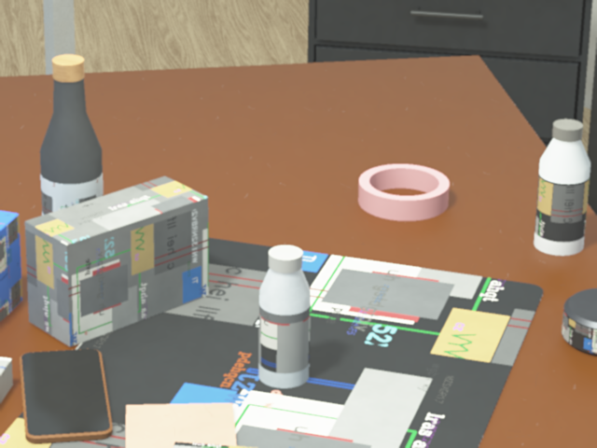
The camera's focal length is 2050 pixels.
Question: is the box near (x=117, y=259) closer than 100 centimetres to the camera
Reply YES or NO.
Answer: NO.

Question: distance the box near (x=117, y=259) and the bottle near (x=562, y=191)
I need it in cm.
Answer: 47 centimetres.

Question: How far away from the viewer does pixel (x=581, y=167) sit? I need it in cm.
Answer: 208 centimetres.

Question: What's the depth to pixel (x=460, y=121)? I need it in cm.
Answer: 244 centimetres.

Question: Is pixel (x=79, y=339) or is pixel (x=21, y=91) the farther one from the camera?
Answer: Pixel (x=21, y=91).

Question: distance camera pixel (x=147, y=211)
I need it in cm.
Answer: 193 centimetres.

